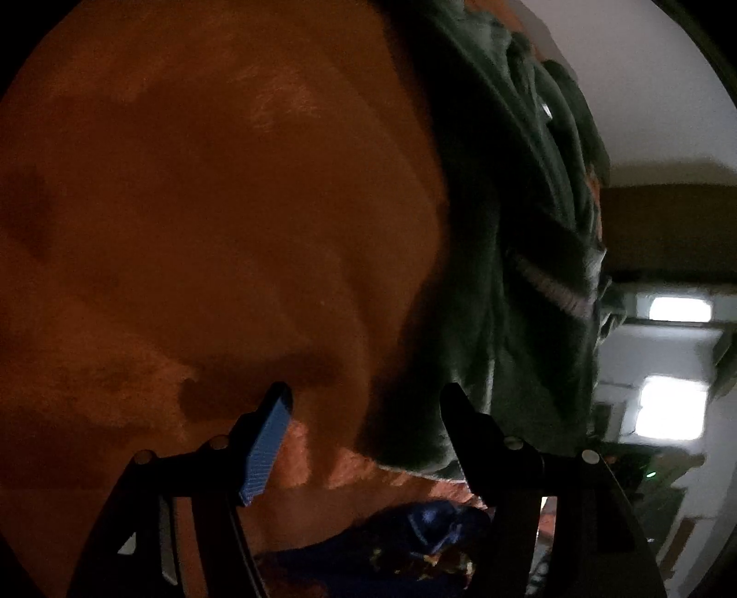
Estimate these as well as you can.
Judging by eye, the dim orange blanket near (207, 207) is 10 centimeters from the camera.
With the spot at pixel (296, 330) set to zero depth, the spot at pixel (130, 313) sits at -5 centimeters.
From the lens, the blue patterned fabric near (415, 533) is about 17 centimeters away.
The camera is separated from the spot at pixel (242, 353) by 11 centimeters.
